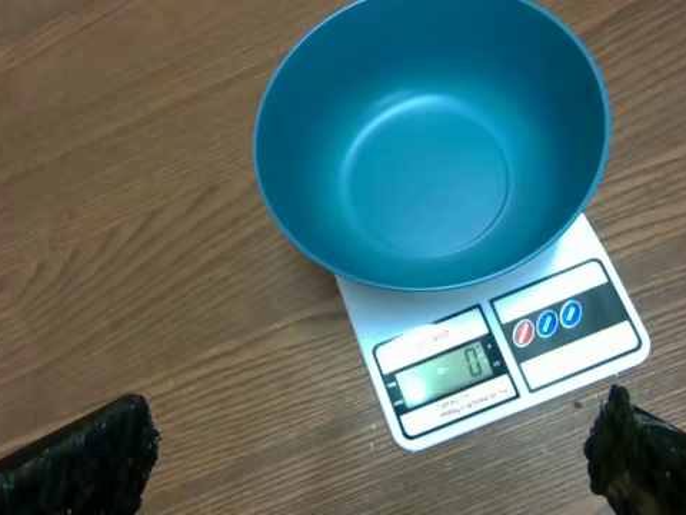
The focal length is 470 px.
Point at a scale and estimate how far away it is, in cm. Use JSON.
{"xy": [486, 348], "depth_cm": 26.4}
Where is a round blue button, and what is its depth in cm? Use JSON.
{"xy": [572, 312], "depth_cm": 26.3}
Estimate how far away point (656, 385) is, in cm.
26.1
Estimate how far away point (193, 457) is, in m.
0.287
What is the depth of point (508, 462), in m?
0.260
